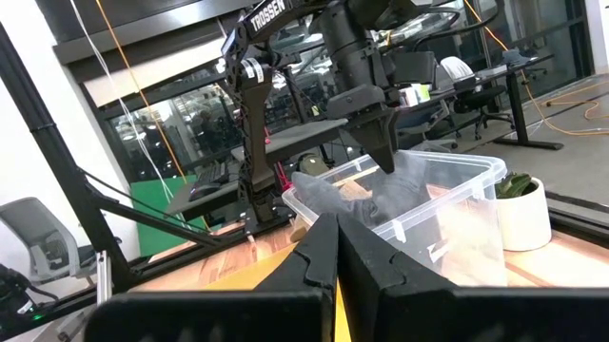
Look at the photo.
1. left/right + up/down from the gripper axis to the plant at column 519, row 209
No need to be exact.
25 cm to the right, 12 cm down
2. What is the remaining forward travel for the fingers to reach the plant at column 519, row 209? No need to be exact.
24 cm
